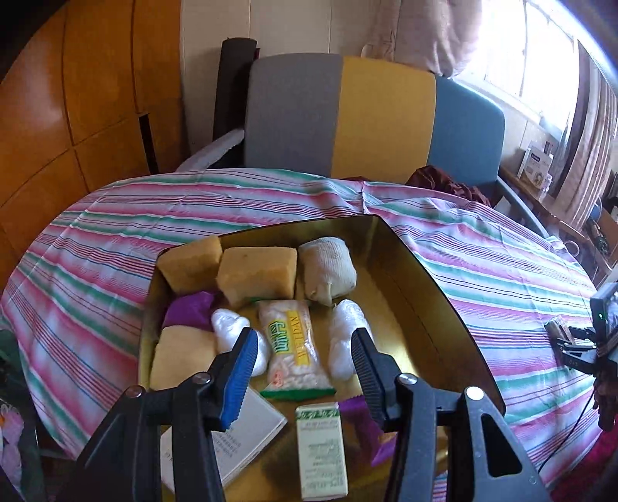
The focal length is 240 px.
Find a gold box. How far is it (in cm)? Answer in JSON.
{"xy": [425, 278], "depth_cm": 22.1}
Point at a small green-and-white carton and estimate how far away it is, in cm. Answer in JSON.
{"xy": [321, 448], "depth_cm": 12.4}
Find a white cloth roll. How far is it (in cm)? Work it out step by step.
Position in the image: (328, 267)
Endpoints: (302, 276), (354, 267)
Size in the image = √((354 - 302)² + (276 - 267)²) = 53 px
Physical size ≈ 5.5 cm
Distance from the camera = focal length × physical size / size in the image = 240 × 5.5 / 53 = 24.9 cm
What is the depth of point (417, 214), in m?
0.394
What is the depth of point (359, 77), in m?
0.661
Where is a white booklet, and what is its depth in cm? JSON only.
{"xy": [240, 436], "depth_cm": 11.5}
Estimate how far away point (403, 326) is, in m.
0.237
